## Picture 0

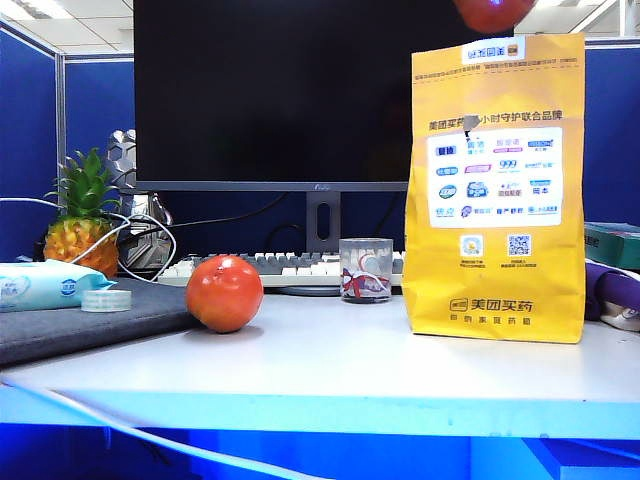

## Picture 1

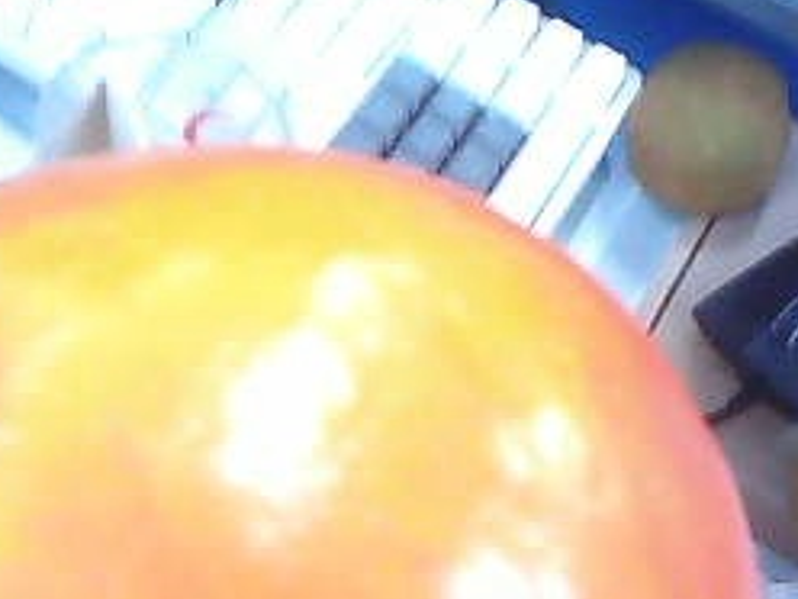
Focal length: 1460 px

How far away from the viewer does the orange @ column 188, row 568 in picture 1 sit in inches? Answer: 3.1 in.
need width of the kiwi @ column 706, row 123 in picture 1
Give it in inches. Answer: 2.3 in.
